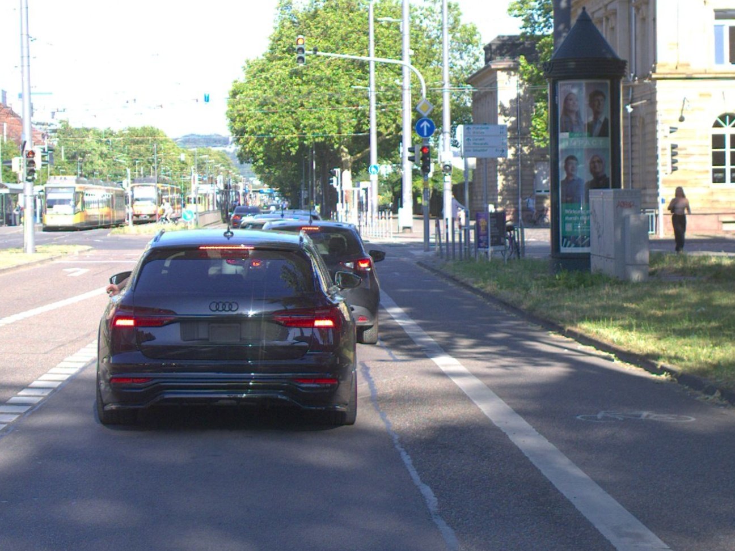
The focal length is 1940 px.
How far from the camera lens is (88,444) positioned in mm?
13065

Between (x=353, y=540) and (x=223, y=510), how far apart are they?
1111 millimetres

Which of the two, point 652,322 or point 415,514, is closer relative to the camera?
point 415,514

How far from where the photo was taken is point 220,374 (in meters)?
13.2

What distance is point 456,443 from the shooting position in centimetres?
1332

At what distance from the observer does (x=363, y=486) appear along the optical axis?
35.9ft

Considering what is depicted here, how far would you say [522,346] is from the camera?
2315 centimetres

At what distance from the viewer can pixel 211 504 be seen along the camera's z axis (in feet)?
34.2

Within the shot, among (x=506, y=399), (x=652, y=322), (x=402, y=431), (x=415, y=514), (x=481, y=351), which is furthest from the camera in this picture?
(x=652, y=322)

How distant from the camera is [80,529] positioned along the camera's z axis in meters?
9.49

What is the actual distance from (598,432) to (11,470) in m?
4.44

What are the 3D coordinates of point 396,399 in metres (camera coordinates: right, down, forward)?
(0.25, 1.04, 16.43)

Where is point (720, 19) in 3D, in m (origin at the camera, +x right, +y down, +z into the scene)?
(13.09, -9.43, 72.35)

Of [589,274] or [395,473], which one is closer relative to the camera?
[395,473]

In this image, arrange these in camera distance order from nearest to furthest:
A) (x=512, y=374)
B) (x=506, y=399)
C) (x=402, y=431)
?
(x=402, y=431) → (x=506, y=399) → (x=512, y=374)

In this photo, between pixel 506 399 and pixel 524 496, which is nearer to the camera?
pixel 524 496

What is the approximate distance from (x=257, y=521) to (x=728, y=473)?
3352mm

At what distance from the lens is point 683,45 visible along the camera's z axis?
237 ft

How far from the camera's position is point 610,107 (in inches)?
1515

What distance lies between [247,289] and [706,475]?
3468 mm

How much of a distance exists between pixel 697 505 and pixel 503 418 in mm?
4430

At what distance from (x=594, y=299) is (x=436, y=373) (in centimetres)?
1126

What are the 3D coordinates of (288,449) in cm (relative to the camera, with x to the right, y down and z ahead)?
(-53, 115, 1290)
